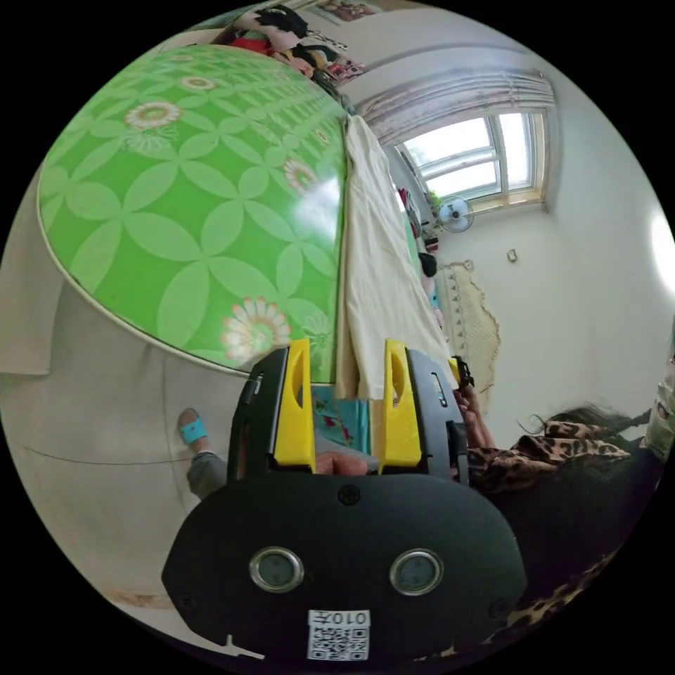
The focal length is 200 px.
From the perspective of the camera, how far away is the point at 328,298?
241mm

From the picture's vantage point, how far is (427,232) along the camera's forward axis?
2818 mm

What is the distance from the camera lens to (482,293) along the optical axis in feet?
8.133

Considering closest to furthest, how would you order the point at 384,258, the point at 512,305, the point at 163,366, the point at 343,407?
the point at 384,258 → the point at 163,366 → the point at 343,407 → the point at 512,305

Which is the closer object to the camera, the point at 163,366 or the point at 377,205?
the point at 377,205

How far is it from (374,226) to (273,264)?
0.282 metres

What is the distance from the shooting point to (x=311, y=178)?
0.789ft

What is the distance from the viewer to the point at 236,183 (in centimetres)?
14.6

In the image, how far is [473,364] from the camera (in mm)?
2524

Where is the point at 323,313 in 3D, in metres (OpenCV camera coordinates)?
(-0.019, -0.035, 0.229)

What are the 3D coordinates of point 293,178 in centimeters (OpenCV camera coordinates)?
(-6.3, -22.7, 21.2)

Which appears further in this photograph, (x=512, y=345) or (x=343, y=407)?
(x=512, y=345)

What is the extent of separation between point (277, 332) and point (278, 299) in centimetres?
3.2

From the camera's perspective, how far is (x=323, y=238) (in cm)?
24.8

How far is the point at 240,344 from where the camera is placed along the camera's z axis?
0.148 m

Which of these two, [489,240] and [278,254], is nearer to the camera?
[278,254]

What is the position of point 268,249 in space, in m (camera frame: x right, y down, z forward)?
(-0.071, -0.093, 0.177)

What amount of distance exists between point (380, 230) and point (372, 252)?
0.099 meters

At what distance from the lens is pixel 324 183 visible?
0.876 ft

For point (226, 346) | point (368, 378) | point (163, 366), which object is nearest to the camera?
point (226, 346)

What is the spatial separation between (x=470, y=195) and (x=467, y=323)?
2099 mm

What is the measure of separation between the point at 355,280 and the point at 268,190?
0.538 ft
